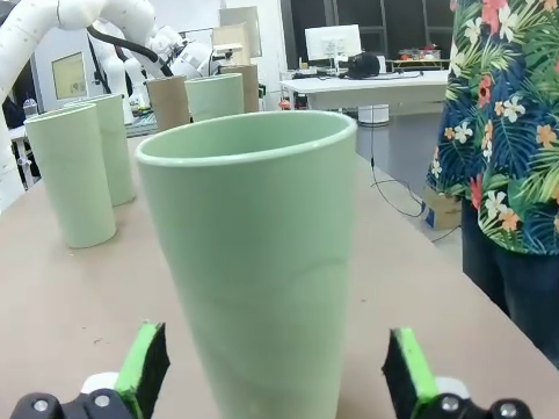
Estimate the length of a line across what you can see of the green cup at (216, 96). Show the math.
Real span ≈ 8.2 cm
Opposite edges: (188, 101), (243, 92)
Span in pixels = sqrt((243 - 188)^2 + (101 - 92)^2) = 56 px
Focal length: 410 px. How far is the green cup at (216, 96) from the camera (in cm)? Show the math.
Distance = focal length * real span / span in pixels = 410 * 8.2 / 56 = 60.0 cm
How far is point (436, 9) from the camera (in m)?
5.881
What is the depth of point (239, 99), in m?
0.594
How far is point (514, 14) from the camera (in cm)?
41.1
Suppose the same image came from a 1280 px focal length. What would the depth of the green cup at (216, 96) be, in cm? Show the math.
Distance = focal length * real span / span in pixels = 1280 * 8.2 / 56 = 187.4 cm
